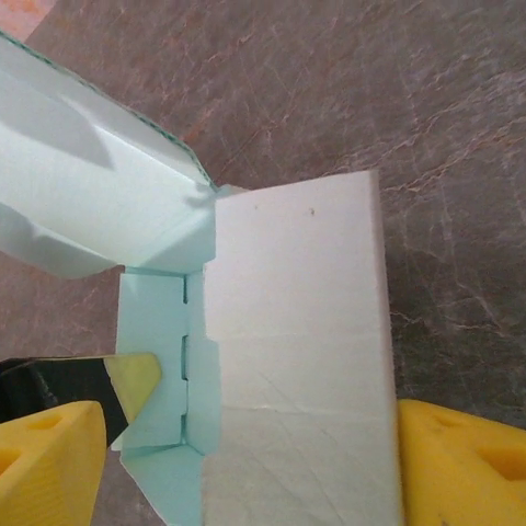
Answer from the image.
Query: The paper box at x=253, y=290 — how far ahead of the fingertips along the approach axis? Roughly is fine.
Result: About 11 mm.
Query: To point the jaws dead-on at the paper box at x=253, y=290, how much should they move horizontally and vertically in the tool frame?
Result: Right by 2 mm; up by 26 mm.
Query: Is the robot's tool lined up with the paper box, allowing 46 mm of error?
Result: Yes.
